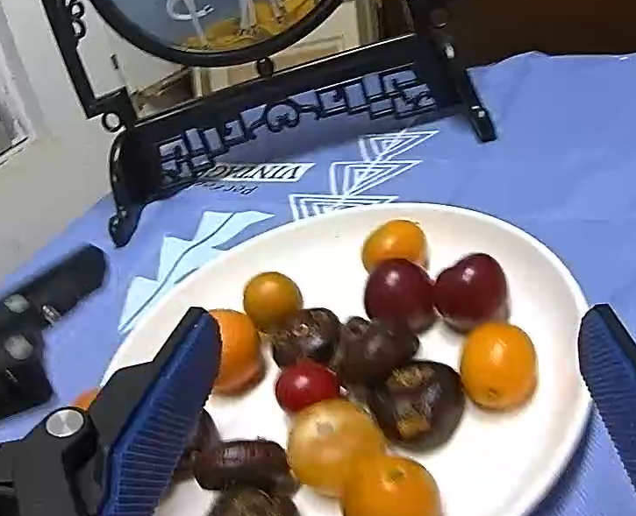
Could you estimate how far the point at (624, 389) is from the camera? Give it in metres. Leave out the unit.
0.089
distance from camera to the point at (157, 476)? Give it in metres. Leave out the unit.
0.092
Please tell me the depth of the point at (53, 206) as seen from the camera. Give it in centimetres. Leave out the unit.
134.5
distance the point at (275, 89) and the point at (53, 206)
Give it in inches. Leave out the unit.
42.3
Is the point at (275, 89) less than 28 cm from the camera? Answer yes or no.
No
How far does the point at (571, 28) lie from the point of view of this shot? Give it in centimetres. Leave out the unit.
97.7
